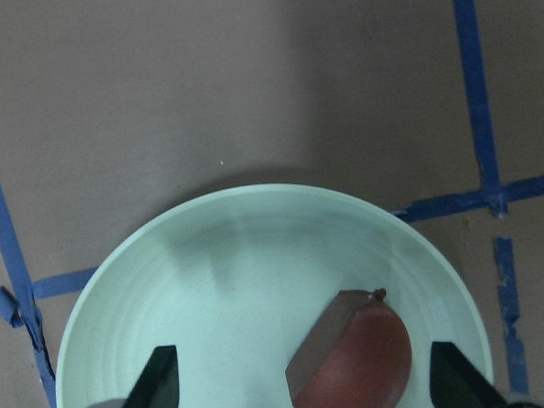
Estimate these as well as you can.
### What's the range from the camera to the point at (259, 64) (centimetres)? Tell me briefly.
About 19.6 cm.

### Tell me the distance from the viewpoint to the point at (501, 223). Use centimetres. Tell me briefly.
Approximately 21.0 cm.

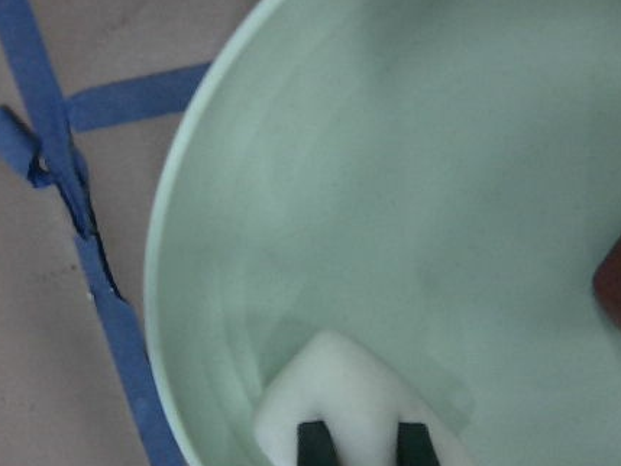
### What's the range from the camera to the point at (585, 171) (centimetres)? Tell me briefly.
About 16.0 cm.

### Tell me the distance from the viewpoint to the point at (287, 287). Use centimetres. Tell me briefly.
Approximately 17.0 cm.

